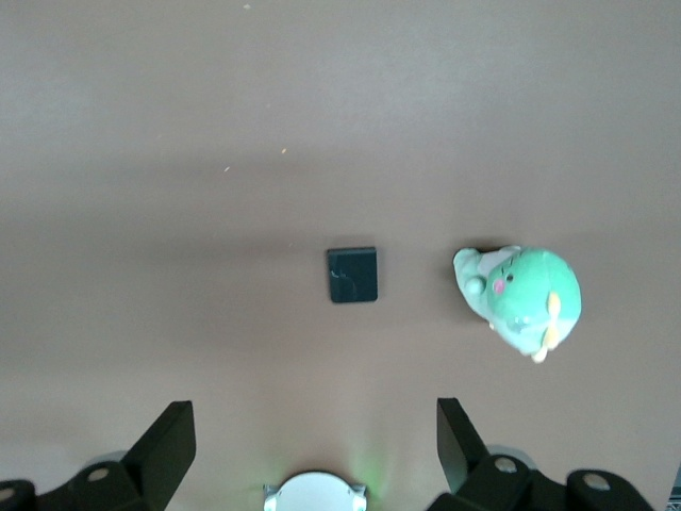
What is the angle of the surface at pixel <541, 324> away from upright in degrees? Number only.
68
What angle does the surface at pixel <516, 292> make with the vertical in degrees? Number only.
43
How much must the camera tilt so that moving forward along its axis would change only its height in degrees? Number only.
19
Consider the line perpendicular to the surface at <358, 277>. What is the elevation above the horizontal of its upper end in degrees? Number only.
90
